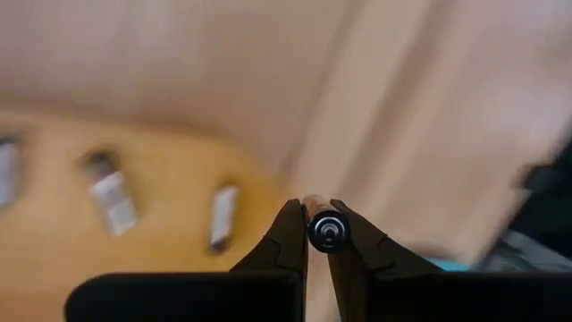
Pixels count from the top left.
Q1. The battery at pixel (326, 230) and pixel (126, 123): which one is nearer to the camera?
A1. The battery at pixel (326, 230)

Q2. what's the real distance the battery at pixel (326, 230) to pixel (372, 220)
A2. 18.8 centimetres

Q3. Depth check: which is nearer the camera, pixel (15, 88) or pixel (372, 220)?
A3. Pixel (15, 88)

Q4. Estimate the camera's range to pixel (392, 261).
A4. 6.2 centimetres

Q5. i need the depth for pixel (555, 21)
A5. 21.5 centimetres

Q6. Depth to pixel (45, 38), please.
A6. 14.4 centimetres

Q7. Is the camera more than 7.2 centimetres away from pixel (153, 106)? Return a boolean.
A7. True

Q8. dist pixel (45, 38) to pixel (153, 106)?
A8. 5.8 centimetres

